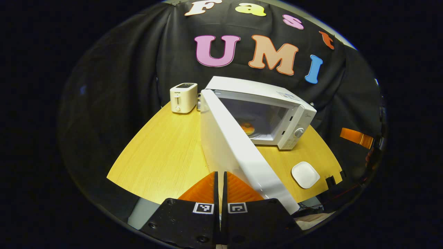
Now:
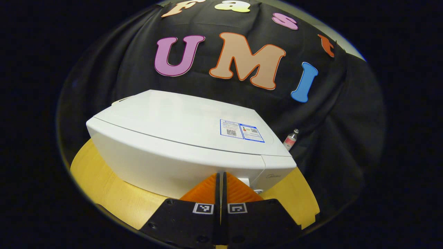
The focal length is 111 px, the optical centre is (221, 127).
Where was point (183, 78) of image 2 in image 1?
[225, 68]
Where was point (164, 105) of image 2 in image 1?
[248, 85]
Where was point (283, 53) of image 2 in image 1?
[297, 49]
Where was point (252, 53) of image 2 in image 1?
[276, 50]
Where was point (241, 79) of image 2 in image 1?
[270, 68]
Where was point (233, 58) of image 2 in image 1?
[264, 54]
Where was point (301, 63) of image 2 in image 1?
[309, 55]
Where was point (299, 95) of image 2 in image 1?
[311, 79]
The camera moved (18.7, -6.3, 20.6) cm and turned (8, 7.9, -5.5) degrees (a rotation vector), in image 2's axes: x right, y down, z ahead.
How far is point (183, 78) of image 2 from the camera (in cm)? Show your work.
In image 1: (225, 68)
Lens distortion: too large to triangulate
Estimated depth ≈ 51.1 cm
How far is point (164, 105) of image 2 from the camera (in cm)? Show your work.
In image 1: (248, 85)
Lens distortion: too large to triangulate
Estimated depth ≈ 21.7 cm
